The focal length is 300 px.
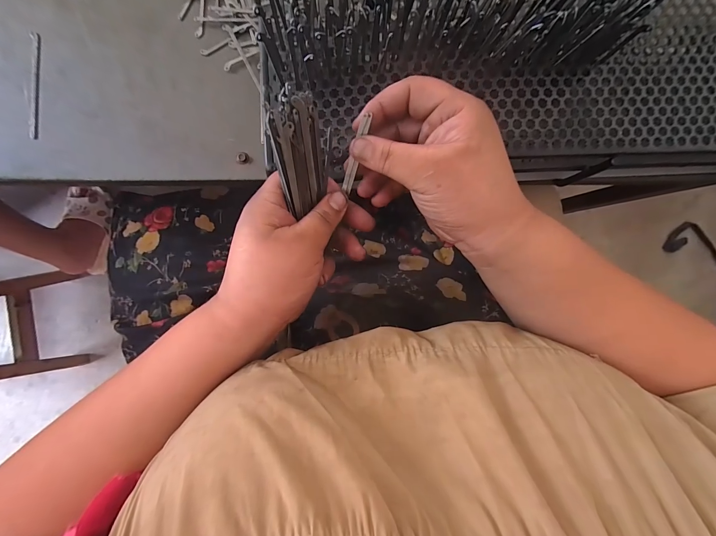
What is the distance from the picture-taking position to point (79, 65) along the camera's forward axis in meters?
0.326

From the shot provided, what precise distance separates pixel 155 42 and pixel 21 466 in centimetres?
39.8

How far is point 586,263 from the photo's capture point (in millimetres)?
201

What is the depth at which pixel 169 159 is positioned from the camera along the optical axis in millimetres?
336

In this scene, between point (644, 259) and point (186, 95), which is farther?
point (644, 259)

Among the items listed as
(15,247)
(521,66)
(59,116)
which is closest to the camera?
(521,66)

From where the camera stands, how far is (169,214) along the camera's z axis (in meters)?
0.413

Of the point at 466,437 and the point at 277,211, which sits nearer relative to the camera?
the point at 466,437

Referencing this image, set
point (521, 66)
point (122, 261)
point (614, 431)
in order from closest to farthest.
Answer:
1. point (614, 431)
2. point (521, 66)
3. point (122, 261)

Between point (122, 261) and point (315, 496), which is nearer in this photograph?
point (315, 496)

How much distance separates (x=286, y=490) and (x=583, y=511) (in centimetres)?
12.3

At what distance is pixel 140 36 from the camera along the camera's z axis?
1.077ft

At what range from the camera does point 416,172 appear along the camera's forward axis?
7.26 inches

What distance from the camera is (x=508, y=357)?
0.193 m

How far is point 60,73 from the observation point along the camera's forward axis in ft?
1.067

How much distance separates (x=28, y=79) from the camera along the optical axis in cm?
31.9

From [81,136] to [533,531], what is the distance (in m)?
0.489

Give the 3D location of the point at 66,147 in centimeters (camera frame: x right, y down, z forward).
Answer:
(-31.4, -13.0, 32.5)

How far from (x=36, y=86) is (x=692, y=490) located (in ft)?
1.966

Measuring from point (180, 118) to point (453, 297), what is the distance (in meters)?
0.362

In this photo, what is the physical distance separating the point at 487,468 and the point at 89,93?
48.7cm

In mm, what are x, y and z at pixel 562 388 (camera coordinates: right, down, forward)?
(113, 67, 167)

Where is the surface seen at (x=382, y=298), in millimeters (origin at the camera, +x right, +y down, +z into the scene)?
(25, 31, 305)
